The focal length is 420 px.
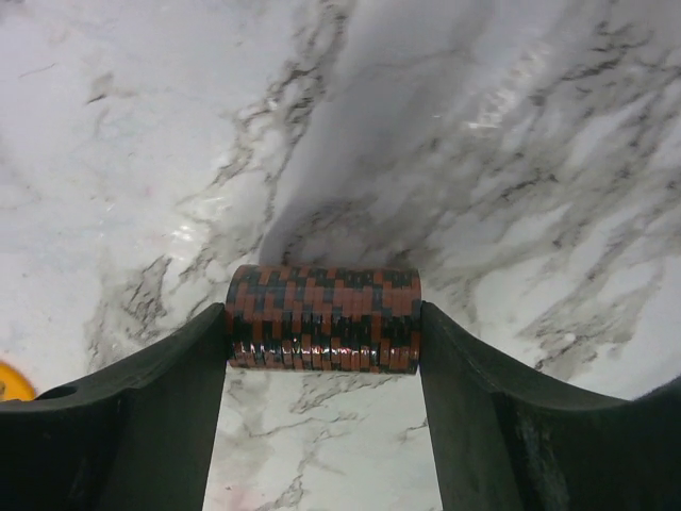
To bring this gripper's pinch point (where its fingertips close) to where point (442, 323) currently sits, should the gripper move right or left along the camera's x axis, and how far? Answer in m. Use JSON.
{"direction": "right", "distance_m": 0.034}

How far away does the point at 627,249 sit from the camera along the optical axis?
0.159 m

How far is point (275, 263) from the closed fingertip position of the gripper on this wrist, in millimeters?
37

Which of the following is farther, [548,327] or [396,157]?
[548,327]

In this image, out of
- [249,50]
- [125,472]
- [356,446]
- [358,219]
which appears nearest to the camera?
[125,472]

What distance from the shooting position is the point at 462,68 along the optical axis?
134mm

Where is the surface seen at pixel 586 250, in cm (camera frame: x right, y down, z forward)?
(9.4, -0.3, 16.0)

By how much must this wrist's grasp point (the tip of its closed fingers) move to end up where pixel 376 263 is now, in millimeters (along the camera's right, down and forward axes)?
(19, -17, 20)

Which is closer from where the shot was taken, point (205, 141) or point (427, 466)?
point (205, 141)

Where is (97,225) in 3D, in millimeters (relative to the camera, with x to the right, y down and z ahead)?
(-102, -14, 171)

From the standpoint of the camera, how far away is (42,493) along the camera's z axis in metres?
0.056

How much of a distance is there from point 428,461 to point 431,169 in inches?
6.33

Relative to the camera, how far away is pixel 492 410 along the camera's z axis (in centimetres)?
7.1

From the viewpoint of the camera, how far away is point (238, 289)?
14.1 cm

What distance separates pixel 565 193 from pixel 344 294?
89 millimetres

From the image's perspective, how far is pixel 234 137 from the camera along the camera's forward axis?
0.150 m

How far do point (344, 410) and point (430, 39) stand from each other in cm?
16.8

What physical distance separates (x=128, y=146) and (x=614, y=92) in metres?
0.170

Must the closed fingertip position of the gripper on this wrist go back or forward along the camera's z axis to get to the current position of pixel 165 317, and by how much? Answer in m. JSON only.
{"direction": "forward", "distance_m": 0.042}

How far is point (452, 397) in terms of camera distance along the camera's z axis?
0.097 meters

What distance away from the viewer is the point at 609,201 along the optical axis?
0.151 m

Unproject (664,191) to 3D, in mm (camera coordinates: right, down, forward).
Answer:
(115, -24, 147)

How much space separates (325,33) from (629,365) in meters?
0.187

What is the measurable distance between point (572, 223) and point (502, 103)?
2.11 inches

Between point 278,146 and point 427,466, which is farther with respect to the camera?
point 427,466

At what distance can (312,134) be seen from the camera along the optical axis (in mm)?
147

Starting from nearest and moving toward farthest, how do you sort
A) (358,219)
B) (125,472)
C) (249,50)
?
(125,472), (249,50), (358,219)
